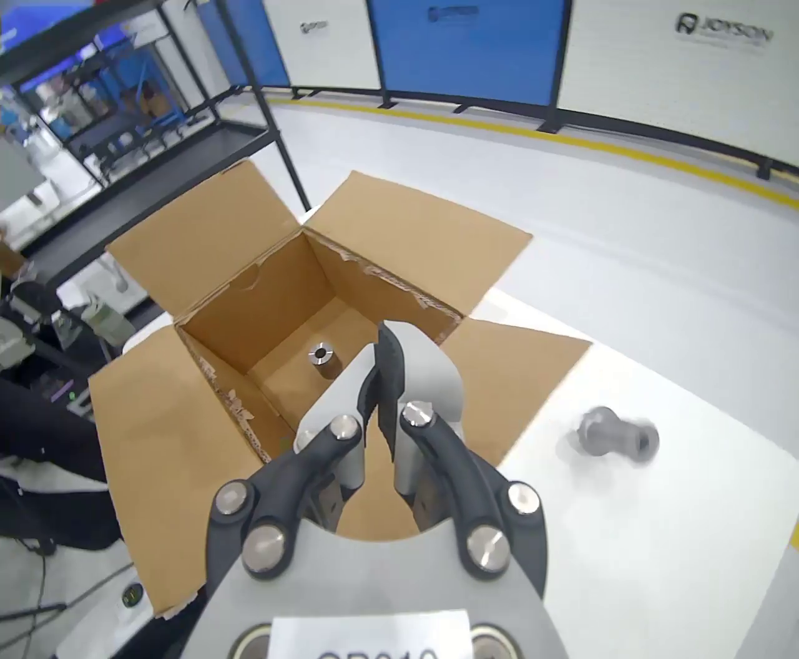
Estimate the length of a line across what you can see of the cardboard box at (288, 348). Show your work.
Physical span ≈ 49.8 cm
Edge pixels: (98, 432), (527, 243)
Span in pixels = √((527 - 98)² + (432 - 243)²) = 469 px
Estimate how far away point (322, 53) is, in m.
2.698
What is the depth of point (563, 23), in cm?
152.5
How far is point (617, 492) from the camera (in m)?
0.325
